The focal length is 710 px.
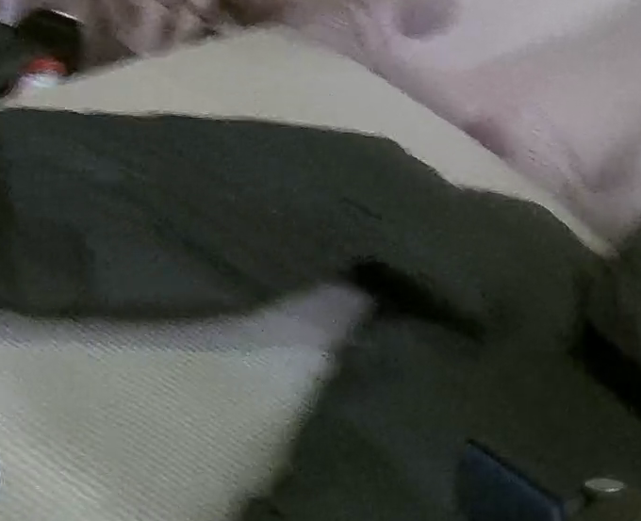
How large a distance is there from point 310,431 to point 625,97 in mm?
538

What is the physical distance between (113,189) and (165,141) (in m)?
0.065

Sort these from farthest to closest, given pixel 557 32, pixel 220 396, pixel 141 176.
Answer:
pixel 557 32 → pixel 141 176 → pixel 220 396

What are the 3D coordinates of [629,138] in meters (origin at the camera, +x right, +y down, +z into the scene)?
(0.313, -0.123, 0.659)

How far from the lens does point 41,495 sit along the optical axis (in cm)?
22.6

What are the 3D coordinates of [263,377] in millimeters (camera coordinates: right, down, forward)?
(-26, 53, 321)

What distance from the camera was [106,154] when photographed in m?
0.359

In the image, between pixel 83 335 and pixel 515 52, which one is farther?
pixel 515 52

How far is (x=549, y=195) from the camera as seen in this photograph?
724mm

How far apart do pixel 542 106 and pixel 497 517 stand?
651 millimetres

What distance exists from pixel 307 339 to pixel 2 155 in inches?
6.96

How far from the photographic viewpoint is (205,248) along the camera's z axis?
328 millimetres

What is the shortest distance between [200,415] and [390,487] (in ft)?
0.277

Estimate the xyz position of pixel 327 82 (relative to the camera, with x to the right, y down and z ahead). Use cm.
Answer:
(0.9, -17.1, 66.9)

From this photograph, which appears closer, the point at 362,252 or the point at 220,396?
the point at 220,396

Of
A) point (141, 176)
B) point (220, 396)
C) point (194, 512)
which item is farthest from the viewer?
point (141, 176)

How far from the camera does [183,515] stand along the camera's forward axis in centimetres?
24.8

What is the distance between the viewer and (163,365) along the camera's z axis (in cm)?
29.6

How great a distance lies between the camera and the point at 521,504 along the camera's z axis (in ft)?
0.357

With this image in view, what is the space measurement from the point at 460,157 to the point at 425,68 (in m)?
0.117

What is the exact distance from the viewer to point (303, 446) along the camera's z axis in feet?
0.881

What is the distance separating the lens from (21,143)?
1.092 feet

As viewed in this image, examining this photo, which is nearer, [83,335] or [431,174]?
[83,335]
